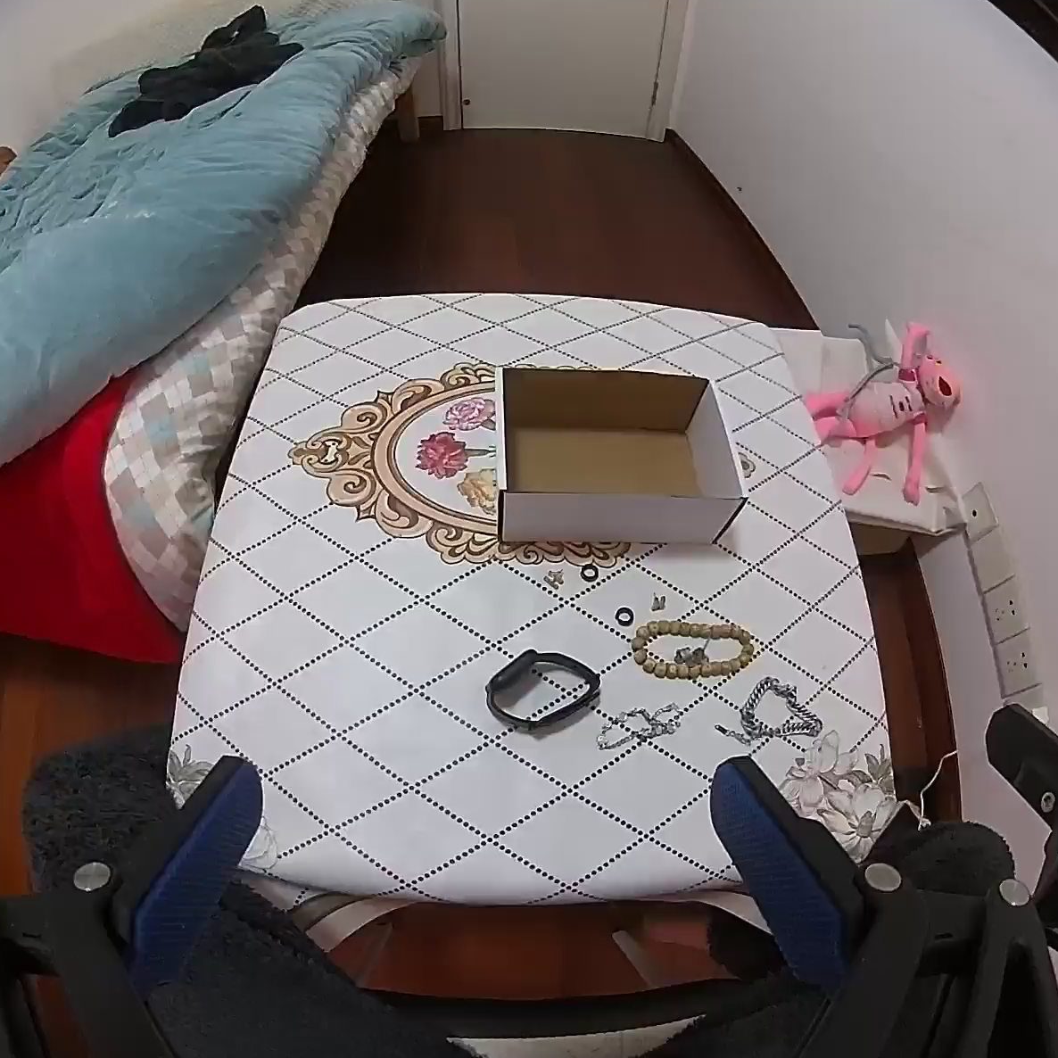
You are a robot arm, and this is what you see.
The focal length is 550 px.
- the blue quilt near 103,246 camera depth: 37.3 centimetres
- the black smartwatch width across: 7.2 centimetres
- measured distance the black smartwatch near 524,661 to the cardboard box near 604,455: 19.8 centimetres
